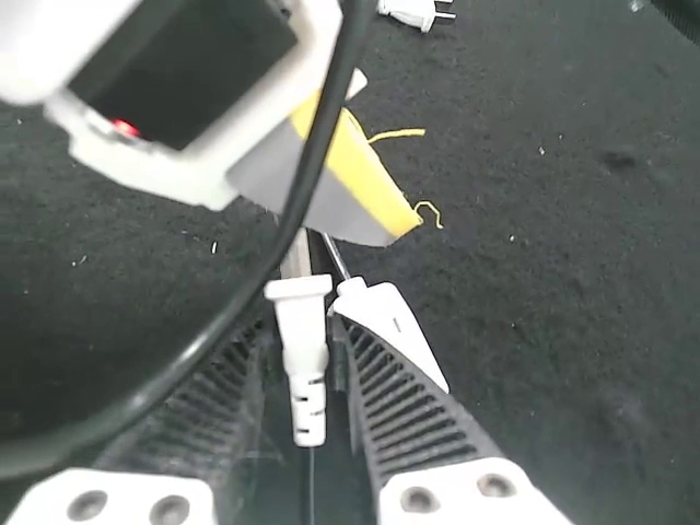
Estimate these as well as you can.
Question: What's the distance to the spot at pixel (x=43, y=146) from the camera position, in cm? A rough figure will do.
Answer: Looks like 20 cm.

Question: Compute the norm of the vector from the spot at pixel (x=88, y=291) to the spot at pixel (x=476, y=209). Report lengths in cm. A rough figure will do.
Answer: 17 cm or so.

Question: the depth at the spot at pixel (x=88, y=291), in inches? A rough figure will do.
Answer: That's 7 in.

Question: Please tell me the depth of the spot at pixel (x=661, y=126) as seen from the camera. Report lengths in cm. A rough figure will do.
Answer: I'd estimate 31 cm.

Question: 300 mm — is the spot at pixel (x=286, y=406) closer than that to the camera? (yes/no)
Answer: Yes

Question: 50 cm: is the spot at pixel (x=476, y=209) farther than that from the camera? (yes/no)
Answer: No

